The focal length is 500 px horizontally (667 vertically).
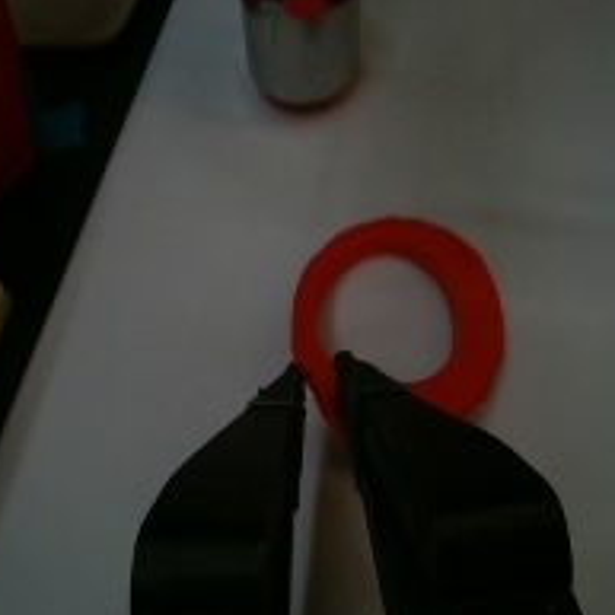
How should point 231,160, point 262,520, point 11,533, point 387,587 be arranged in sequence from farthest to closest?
point 231,160, point 11,533, point 387,587, point 262,520

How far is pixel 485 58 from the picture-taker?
0.748ft

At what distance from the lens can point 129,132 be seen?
8.95 inches

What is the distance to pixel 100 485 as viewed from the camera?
16.2 cm

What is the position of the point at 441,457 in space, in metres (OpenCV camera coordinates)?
(0.023, 0.019, 0.086)

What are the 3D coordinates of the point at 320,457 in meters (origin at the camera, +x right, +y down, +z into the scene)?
(0.004, 0.036, 0.160)

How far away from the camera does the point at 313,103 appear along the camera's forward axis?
0.722 ft

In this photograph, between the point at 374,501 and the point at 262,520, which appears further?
the point at 374,501

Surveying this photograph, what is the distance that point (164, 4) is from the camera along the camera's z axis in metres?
0.264

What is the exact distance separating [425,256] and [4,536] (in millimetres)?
156

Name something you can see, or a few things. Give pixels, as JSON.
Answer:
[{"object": "red dough ring", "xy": [412, 323]}]

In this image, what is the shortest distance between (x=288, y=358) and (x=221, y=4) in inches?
6.41

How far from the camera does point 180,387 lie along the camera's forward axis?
0.569 ft

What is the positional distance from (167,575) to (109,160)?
18.2 centimetres

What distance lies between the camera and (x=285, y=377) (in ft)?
0.424

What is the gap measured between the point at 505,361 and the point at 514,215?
0.049 metres

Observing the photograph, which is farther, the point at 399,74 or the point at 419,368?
the point at 399,74

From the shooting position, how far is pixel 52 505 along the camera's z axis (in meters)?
0.161
